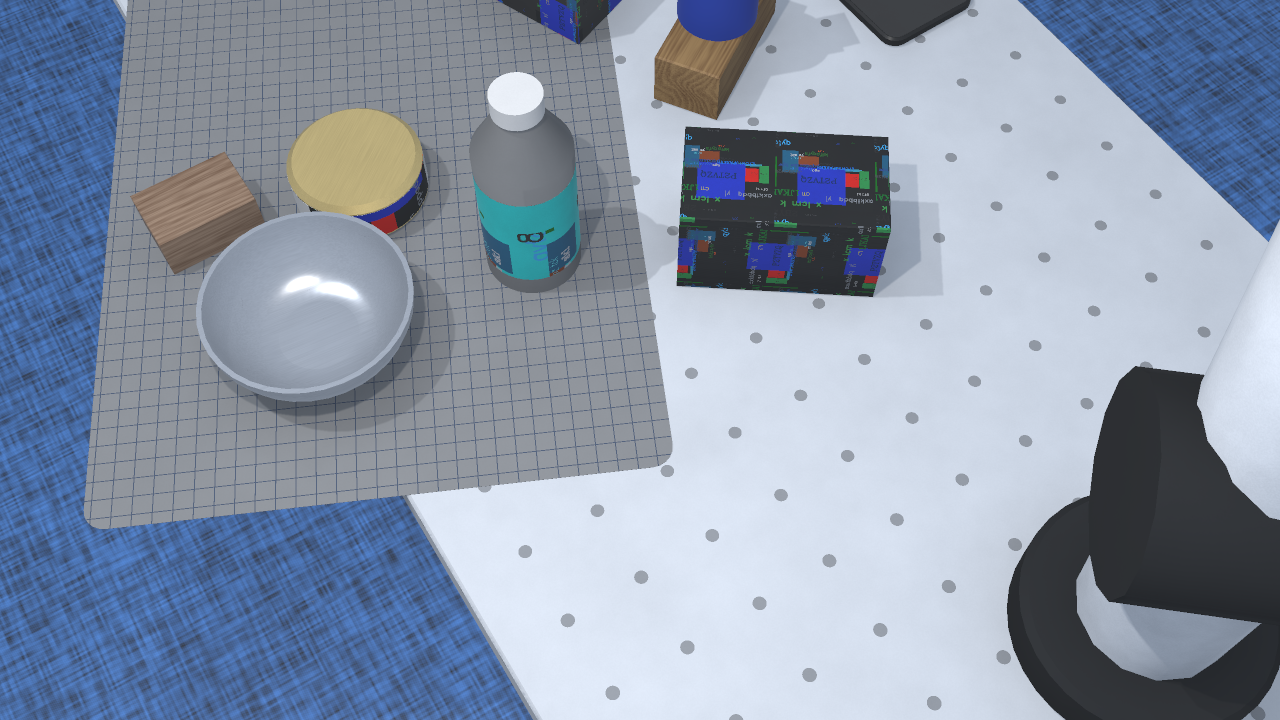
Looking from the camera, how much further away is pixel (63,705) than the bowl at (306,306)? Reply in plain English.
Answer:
Compared with the bowl at (306,306), pixel (63,705) is farther from the lens by 0.697 meters.
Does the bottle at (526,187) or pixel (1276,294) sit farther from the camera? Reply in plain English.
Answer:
Seen from the camera, of the bottle at (526,187) and pixel (1276,294) the further one is the bottle at (526,187).
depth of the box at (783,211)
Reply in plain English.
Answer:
From the lens, the box at (783,211) is about 0.782 meters away.
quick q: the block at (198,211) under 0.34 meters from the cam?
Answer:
no
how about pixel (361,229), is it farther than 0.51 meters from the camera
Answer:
yes
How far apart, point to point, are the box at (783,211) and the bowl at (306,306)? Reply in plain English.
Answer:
The real-world distance between the box at (783,211) and the bowl at (306,306) is approximately 0.294 meters.
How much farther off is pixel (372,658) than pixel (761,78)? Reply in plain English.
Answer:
The difference in camera distance, pixel (372,658) minus pixel (761,78), is 0.627 meters.
